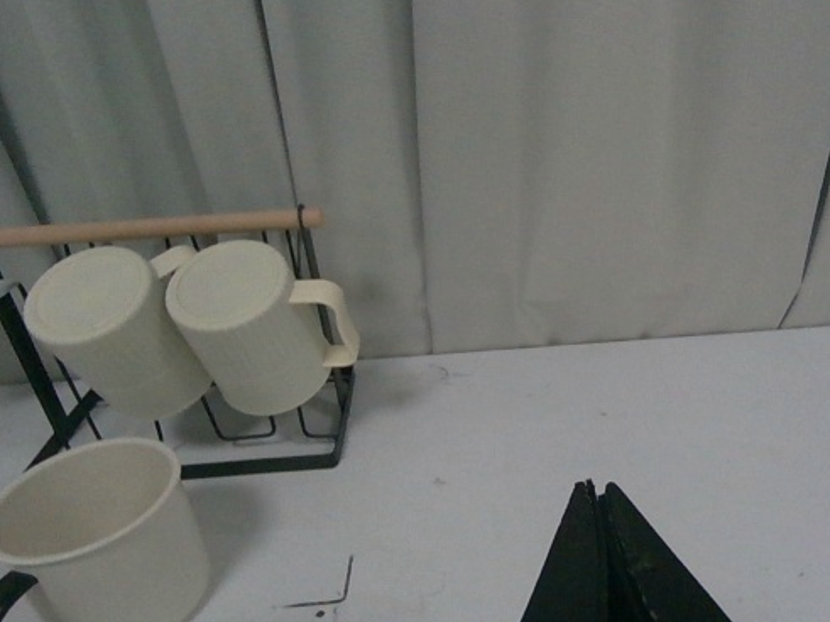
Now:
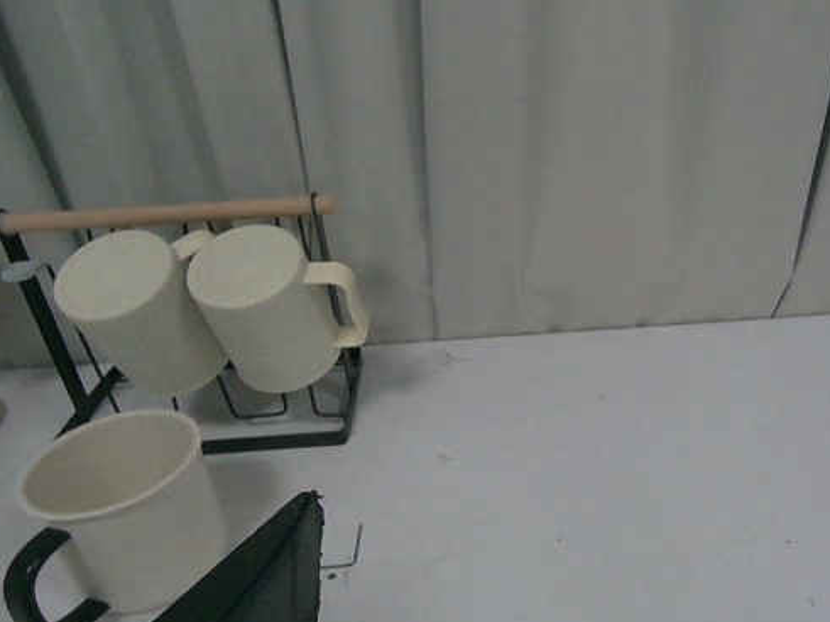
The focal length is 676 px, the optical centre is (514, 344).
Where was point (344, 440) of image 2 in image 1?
[334, 463]
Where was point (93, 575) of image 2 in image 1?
[64, 619]
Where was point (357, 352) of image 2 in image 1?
[349, 369]
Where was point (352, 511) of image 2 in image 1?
[343, 541]
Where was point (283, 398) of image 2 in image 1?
[270, 419]
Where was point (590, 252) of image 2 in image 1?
[591, 263]
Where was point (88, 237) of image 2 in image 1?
[66, 252]
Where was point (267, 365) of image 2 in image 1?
[253, 388]
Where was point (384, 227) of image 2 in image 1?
[376, 238]
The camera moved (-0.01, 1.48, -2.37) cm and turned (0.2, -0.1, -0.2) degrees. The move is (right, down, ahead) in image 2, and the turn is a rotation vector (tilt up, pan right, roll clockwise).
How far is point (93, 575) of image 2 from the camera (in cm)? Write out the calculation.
Same point in image 1: (64, 619)
Lens distortion: small
Corrected for the turn = (64, 619) rotated by (-0.2, 0.1, 0.2) degrees = (64, 620)
Parallax in y = 620 - 575 = 45 px
Pixels from centre = 620 - 344 = 276 px
Depth = (focal length · move down - pixels from centre · move ahead) / parallax = (676 · 1.48 - 276 · (-2.37)) / 45 = (1000.48 - (-654.12)) / 45 = 1654.6 / 45 = 36.8 cm
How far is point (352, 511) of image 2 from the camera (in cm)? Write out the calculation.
Same point in image 1: (343, 541)
Lens distortion: small
Corrected for the turn = (343, 541) rotated by (-0.2, 0.1, 0.2) degrees = (343, 543)
Parallax in y = 543 - 511 = 32 px
Pixels from centre = 543 - 344 = 199 px
Depth = (focal length · move down - pixels from centre · move ahead) / parallax = (676 · 1.48 - 199 · (-2.37)) / 32 = (1000.48 - (-471.63)) / 32 = 1472.11 / 32 = 46.0 cm
